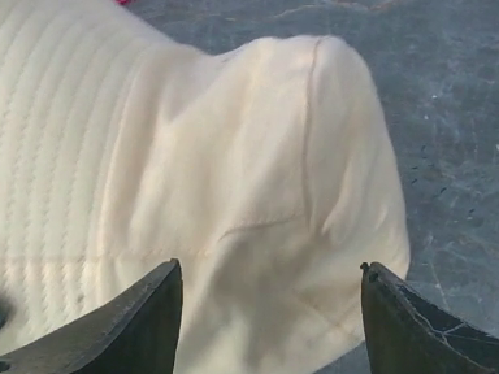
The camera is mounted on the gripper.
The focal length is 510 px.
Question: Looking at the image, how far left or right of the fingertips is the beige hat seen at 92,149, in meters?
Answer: 0.062m left.

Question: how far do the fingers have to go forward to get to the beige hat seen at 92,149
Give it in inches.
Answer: 1.9in.

